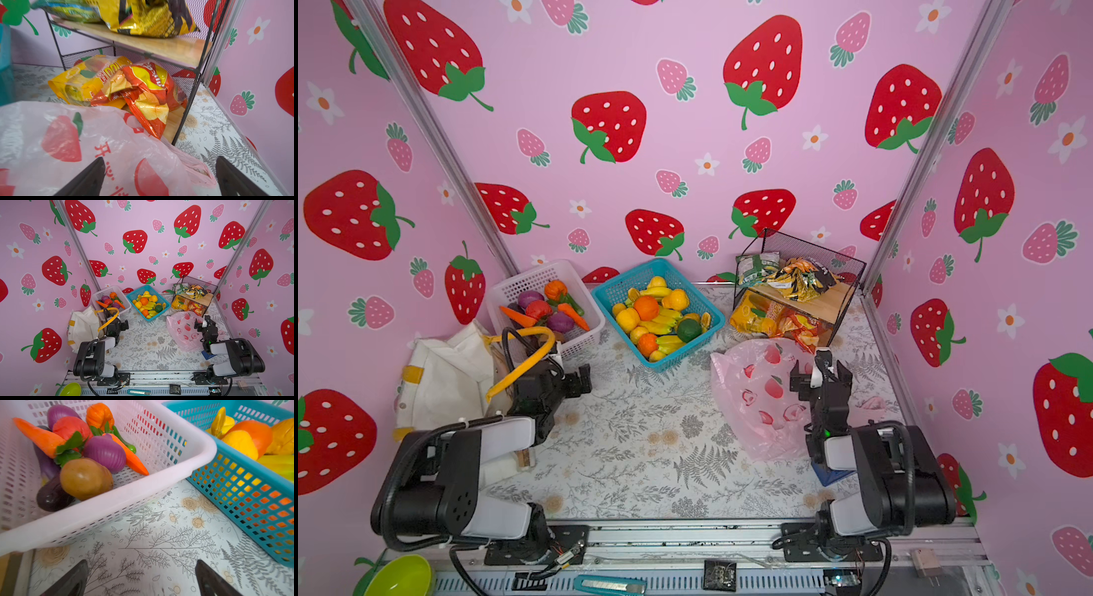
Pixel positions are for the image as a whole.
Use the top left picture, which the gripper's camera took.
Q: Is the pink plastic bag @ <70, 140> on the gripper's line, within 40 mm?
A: No.
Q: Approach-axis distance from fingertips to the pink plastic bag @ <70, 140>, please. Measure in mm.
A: 38 mm.
